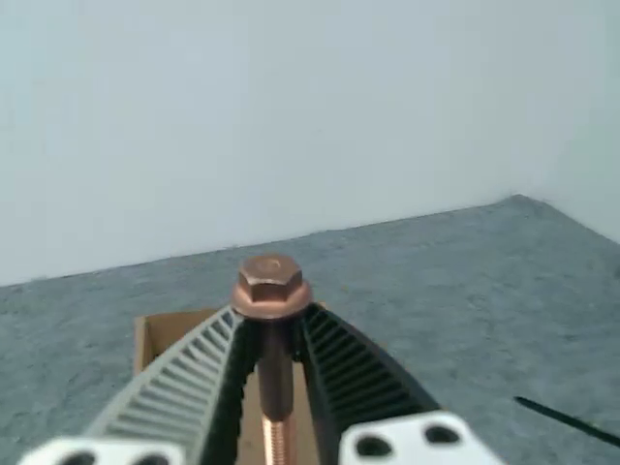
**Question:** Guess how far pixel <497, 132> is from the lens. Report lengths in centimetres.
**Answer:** Its depth is about 56.2 centimetres.

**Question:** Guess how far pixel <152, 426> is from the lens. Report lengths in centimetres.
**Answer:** Its depth is about 7.8 centimetres.

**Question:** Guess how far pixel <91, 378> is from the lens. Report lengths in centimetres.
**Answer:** Its depth is about 31.6 centimetres.

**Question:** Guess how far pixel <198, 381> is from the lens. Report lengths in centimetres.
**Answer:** Its depth is about 8.7 centimetres.

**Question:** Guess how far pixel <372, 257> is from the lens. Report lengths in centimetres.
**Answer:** Its depth is about 47.5 centimetres.

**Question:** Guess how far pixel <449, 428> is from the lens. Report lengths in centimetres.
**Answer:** Its depth is about 7.5 centimetres.

